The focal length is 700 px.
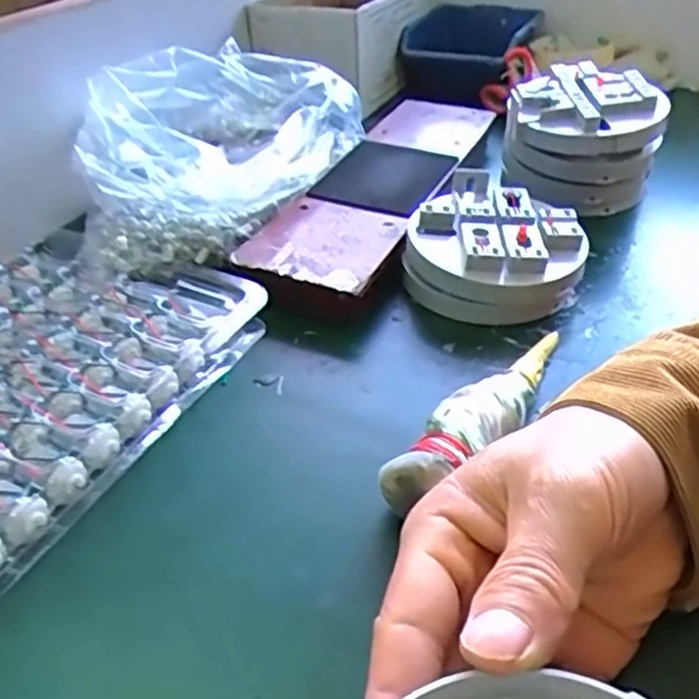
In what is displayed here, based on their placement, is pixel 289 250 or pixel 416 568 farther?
pixel 289 250

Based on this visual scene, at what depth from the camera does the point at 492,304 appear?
1.274 feet

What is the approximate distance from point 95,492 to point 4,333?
125 mm

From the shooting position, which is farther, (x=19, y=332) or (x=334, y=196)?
(x=334, y=196)

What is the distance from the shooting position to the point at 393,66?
67.5 centimetres

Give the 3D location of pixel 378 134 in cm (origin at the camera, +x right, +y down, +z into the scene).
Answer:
(2.3, -17.1, 56.0)

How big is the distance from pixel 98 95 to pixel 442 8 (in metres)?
0.402

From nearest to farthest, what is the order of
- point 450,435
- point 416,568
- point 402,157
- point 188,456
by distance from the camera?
1. point 416,568
2. point 450,435
3. point 188,456
4. point 402,157

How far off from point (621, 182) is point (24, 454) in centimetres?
40.3

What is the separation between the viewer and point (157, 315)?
38.0 centimetres

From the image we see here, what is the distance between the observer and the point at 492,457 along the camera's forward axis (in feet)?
0.780

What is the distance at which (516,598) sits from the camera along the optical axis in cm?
18.9

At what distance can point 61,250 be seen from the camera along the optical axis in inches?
16.76

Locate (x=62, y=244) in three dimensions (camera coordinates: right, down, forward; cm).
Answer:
(-17.4, -6.4, 42.5)

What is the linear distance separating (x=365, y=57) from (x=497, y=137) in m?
0.152

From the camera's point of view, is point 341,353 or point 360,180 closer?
point 341,353

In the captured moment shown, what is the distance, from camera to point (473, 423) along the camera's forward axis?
11.48 inches

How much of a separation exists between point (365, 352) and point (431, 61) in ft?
1.307

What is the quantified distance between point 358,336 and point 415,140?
0.770 ft

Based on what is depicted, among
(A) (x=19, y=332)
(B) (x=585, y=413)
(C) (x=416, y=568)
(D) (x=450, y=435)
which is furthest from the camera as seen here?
(A) (x=19, y=332)

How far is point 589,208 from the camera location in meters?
0.495

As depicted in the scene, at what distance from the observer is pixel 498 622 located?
18.6cm

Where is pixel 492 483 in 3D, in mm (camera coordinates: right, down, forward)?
(47, 44, 229)
